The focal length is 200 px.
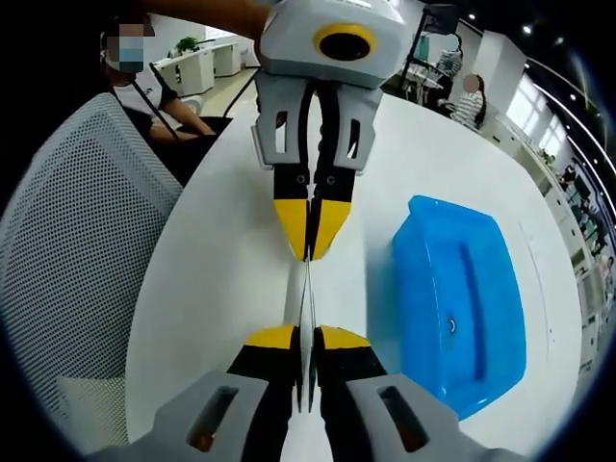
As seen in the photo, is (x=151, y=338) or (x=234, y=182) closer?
(x=151, y=338)

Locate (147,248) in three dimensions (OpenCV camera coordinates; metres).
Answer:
(-0.170, 0.014, 0.164)

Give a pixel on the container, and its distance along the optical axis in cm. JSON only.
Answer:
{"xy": [463, 298], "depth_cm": 15.3}

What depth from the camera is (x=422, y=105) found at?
157.2 cm

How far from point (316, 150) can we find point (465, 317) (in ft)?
0.850

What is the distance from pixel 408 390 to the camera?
0.046 m

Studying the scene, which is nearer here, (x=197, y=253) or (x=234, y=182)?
(x=197, y=253)

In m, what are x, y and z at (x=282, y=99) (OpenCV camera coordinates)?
(-0.016, -0.082, 0.102)

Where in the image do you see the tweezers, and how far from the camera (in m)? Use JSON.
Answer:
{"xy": [306, 289], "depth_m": 0.150}

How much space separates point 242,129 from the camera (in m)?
0.265

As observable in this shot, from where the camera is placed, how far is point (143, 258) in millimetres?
159

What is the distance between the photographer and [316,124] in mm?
289

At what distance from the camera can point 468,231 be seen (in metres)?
0.169

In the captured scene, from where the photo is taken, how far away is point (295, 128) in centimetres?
11.0

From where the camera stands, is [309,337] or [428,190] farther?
[428,190]

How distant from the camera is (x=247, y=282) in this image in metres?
0.148

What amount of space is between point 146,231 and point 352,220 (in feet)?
0.700

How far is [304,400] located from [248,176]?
0.215 meters

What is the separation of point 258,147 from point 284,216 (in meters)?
0.046
